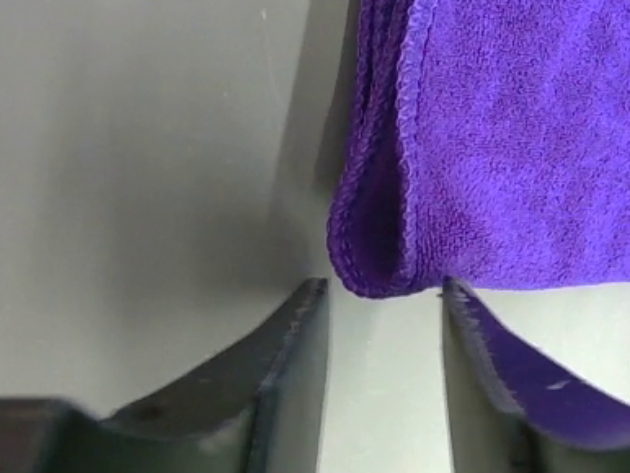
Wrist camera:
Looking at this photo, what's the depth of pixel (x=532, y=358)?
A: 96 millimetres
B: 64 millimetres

A

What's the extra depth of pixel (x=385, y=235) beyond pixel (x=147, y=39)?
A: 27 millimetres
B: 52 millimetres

A

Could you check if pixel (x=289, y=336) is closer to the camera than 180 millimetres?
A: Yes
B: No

A

